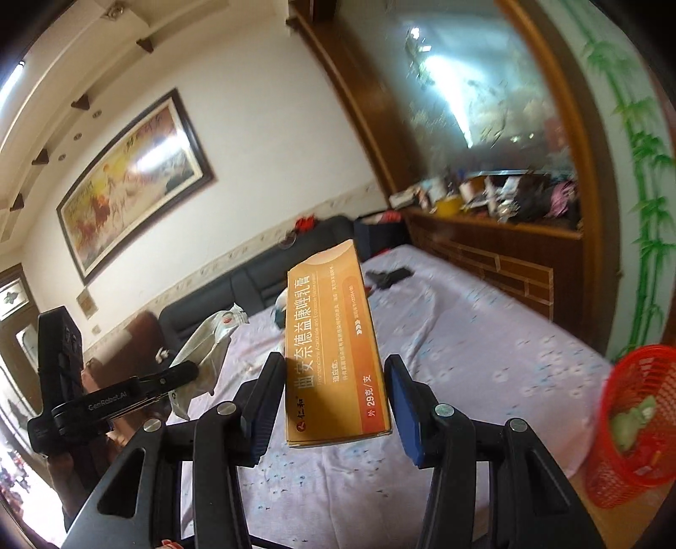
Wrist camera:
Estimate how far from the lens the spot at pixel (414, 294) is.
It's about 0.64 metres away.
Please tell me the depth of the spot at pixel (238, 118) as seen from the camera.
Its depth is about 1.60 metres.
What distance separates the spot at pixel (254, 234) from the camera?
Estimated at 1.94 metres.
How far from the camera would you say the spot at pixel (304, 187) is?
Approximately 1.86 metres.
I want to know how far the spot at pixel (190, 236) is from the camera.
Roughly 1.87 metres.
